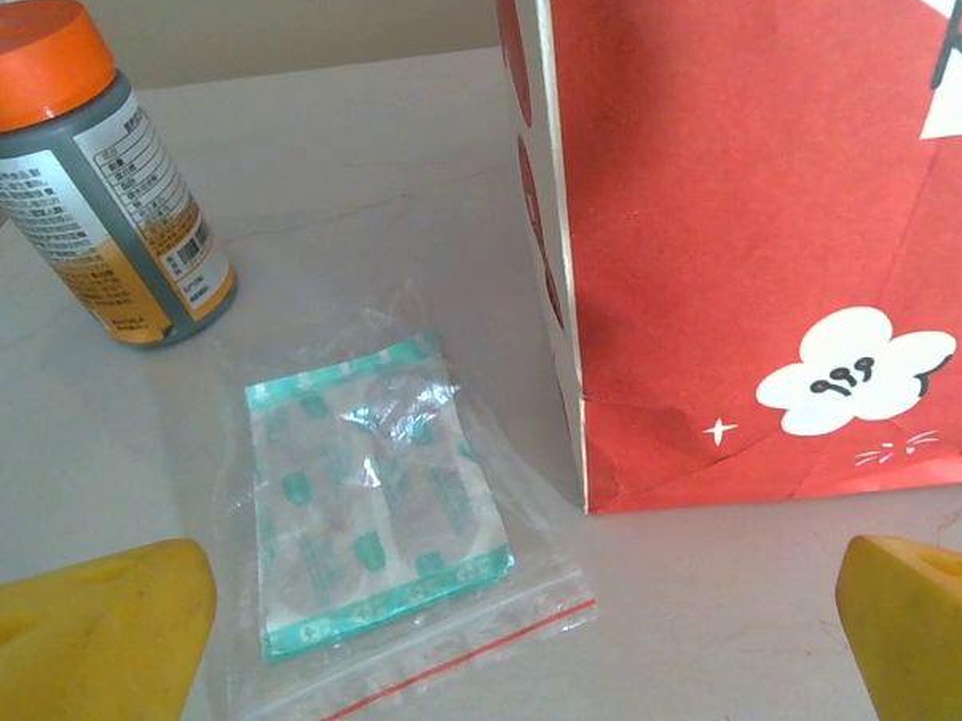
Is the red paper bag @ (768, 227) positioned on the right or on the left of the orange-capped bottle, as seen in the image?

Right.

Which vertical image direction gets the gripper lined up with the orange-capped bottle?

Up.

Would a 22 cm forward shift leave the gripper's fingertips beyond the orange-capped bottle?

Yes.

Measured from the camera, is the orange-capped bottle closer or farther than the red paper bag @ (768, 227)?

Farther.

